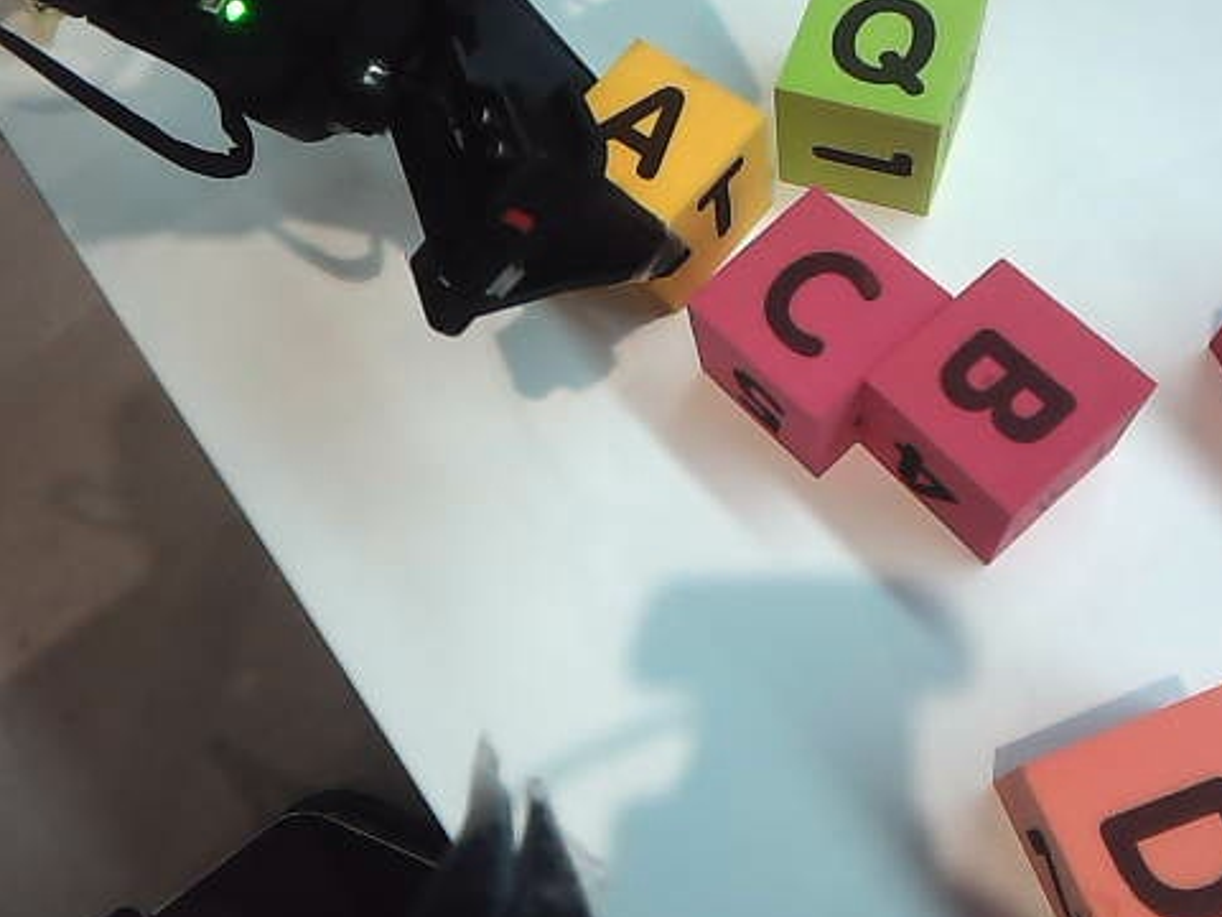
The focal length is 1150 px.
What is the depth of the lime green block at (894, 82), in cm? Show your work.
Real span ≈ 5.2 cm
Edges: (787, 56), (960, 99)
Span in the image = sqrt((960 - 787)^2 + (99 - 56)^2) = 178 px
Distance from the camera = focal length * real span / span in the image = 1150 * 5.2 / 178 = 33.6 cm
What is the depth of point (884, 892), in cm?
30.1
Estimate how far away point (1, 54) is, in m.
0.47
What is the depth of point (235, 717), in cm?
112.5
